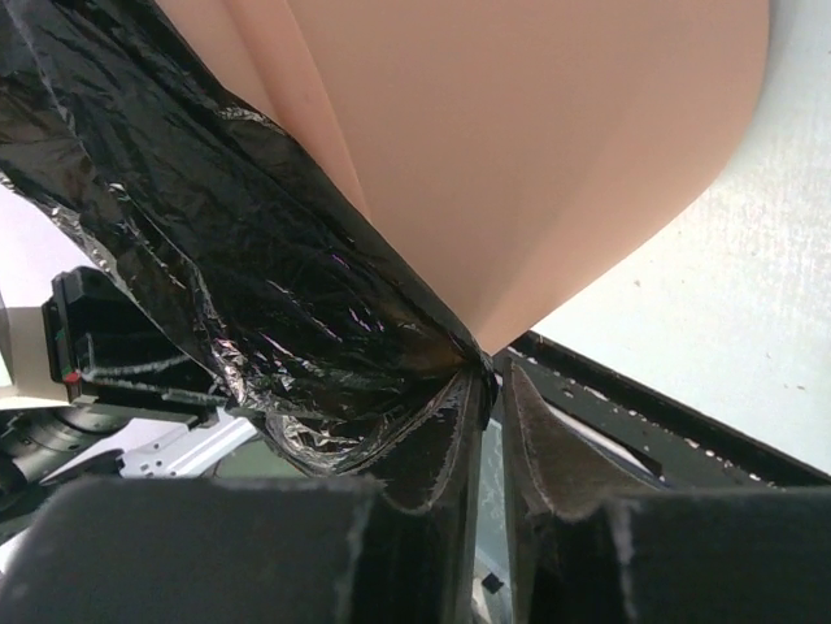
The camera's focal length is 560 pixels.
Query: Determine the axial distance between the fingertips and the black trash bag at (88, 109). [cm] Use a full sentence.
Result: The approach-axis offset between the TCP and the black trash bag is 2.5 cm.
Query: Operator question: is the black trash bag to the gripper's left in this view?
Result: Yes
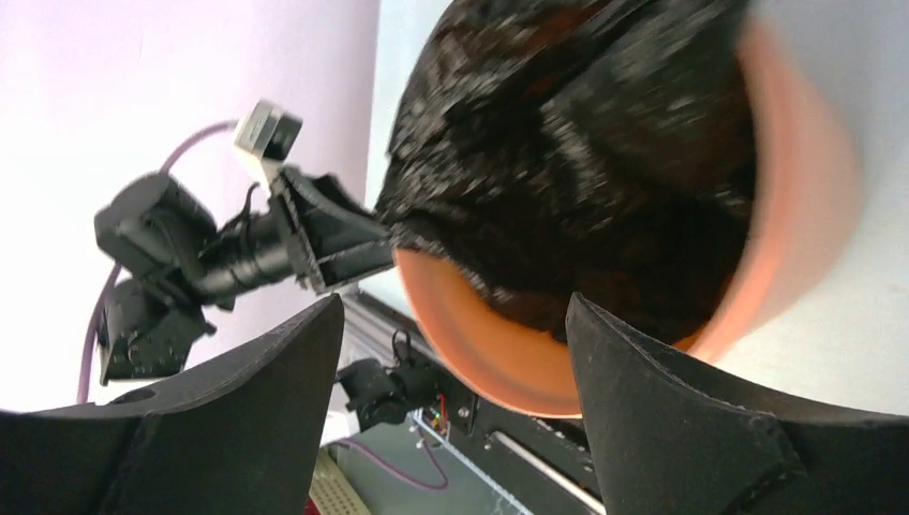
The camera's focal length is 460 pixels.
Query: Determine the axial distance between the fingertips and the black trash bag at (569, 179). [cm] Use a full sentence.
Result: The approach-axis offset between the TCP and the black trash bag is 12.6 cm.
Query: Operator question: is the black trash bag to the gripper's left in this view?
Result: No
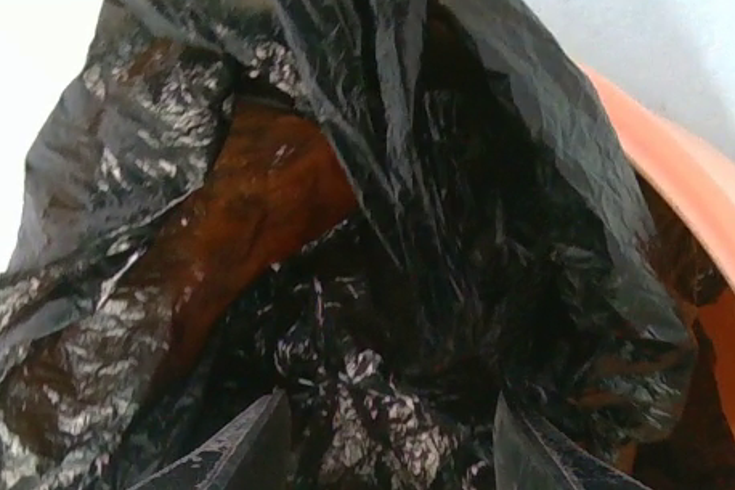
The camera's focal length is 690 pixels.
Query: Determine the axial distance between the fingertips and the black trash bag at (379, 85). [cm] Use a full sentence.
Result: The approach-axis offset between the TCP and the black trash bag at (379, 85) is 0.8 cm.
